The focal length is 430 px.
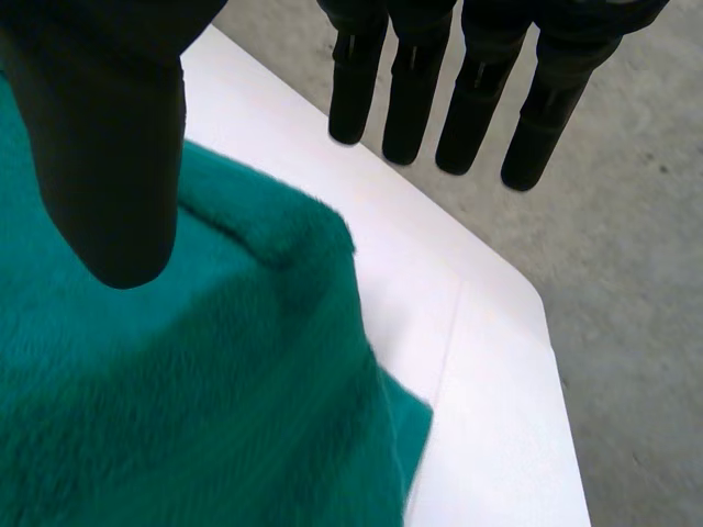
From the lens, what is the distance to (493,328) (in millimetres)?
407

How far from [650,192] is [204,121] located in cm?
52.9

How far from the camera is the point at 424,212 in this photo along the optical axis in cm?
55.5

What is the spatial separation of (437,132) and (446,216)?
116 mm

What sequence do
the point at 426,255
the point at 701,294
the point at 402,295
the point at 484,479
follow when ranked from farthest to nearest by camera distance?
the point at 701,294 → the point at 426,255 → the point at 402,295 → the point at 484,479

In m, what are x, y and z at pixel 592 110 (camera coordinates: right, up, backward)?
(0.299, 0.183, -0.524)

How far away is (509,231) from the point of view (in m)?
0.61

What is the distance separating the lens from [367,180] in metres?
0.51

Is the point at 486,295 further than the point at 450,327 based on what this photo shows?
Yes

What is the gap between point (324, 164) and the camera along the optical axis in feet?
1.53

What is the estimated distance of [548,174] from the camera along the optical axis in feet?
1.86

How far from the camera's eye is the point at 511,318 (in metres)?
0.46

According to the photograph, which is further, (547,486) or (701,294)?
(701,294)

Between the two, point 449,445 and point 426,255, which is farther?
point 426,255

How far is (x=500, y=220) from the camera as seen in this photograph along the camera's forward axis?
0.61 m

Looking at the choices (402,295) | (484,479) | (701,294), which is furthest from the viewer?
(701,294)

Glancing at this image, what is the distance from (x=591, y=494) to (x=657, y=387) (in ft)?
0.80

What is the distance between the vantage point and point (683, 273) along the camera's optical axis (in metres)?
0.56

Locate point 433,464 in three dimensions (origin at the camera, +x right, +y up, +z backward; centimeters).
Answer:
(4.7, -11.2, -23.5)

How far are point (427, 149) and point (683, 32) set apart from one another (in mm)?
305

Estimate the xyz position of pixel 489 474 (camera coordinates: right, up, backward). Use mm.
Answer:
(84, -128, -255)

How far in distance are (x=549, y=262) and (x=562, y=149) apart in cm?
15.6

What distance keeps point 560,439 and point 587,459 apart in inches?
18.88
